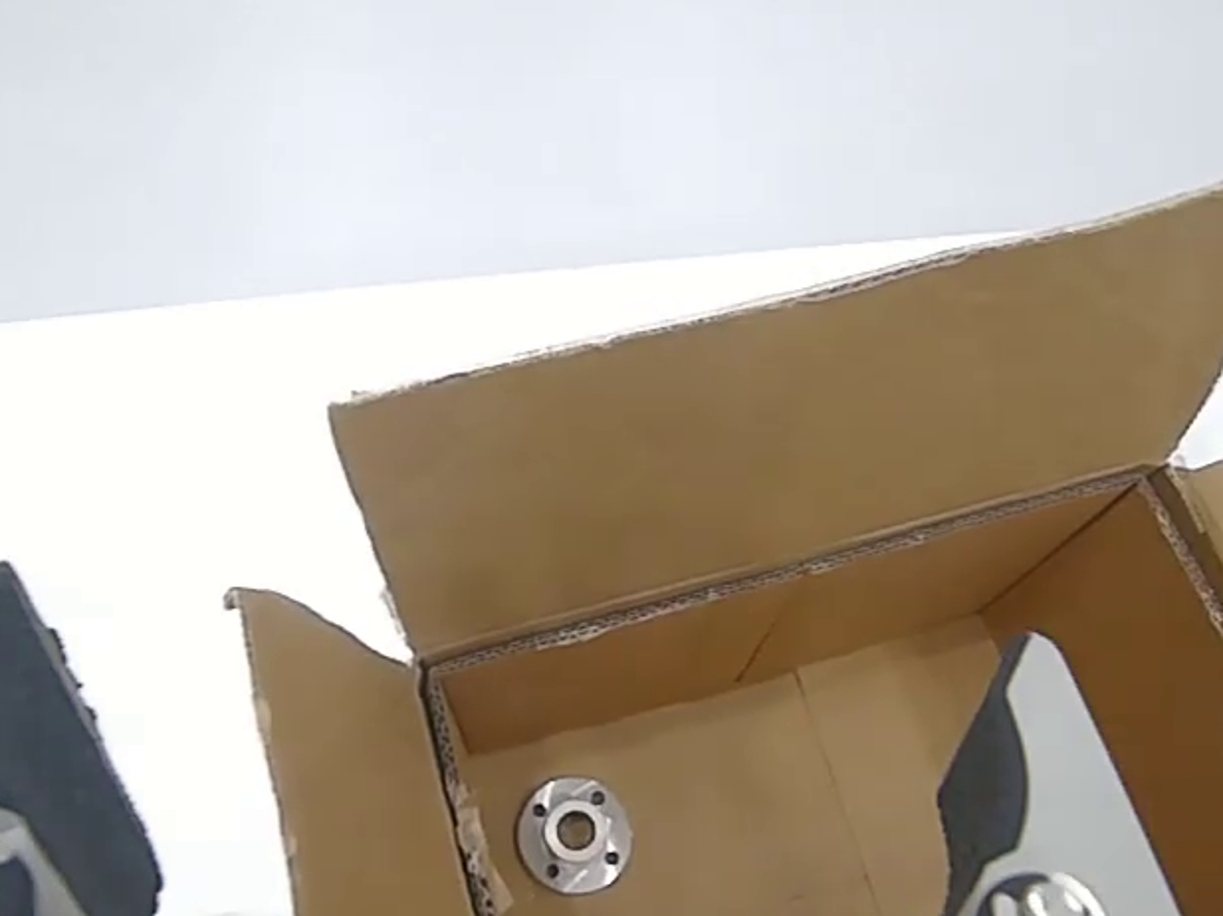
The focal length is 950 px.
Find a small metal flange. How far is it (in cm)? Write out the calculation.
Location: (569, 833)
Endpoints: (573, 778), (573, 895)
Size in the image = 895 − 778 = 117 px
True size ≈ 5.7 cm
Depth = focal length × true size ÷ size in the image = 950 × 5.7 ÷ 117 = 46.3 cm
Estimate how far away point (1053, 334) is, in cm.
29.7
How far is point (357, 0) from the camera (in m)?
1.540
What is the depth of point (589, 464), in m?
0.288
